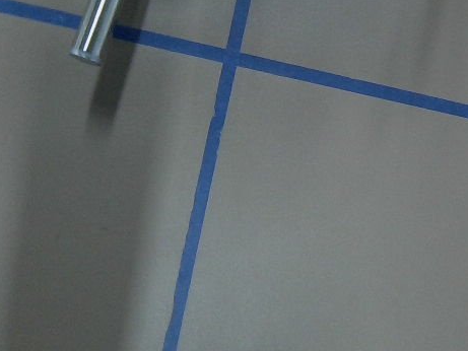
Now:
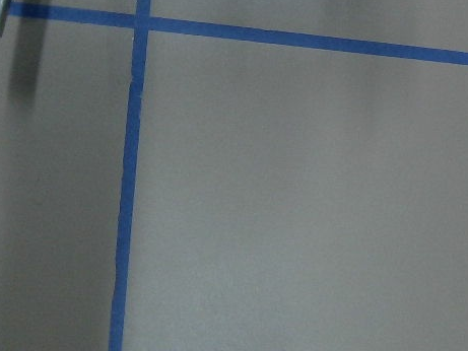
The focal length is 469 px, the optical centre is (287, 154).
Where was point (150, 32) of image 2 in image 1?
[238, 69]
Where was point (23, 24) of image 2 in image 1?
[112, 45]
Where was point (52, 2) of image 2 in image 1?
[143, 26]
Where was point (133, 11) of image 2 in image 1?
[224, 45]
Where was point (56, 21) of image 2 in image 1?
[145, 46]
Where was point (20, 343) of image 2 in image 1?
out of view
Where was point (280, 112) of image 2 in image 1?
[356, 162]
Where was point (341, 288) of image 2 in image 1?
[393, 346]
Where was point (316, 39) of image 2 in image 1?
[401, 93]
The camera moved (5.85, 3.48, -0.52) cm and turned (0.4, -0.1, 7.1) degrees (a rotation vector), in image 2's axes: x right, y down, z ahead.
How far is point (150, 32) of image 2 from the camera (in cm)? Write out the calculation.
Match in image 1: (238, 69)
Lens distortion: small
With the camera's turn undone = (238, 69) rotated by (-0.4, 0.1, -7.1) degrees = (229, 79)
Parallax in x = 229 − 150 = 79 px
Pixels from centre = 229 − 287 = -58 px
Depth = (focal length × move right − pixels from centre × move ahead) / parallax = (469 × 5.85 − (-58) × (-0.52)) / 79 = (2743.65 − 30.16) / 79 = 2713.49 / 79 = 34.3 cm
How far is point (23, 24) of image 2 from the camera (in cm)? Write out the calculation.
Match in image 1: (112, 45)
Lens distortion: small
With the camera's turn undone = (112, 45) rotated by (-0.4, 0.1, -7.1) degrees = (101, 71)
Parallax in x = 101 − 23 = 78 px
Pixels from centre = 101 − 287 = -186 px
Depth = (focal length × move right − pixels from centre × move ahead) / parallax = (469 × 5.85 − (-186) × (-0.52)) / 78 = (2743.65 − 96.72) / 78 = 2646.93 / 78 = 33.9 cm
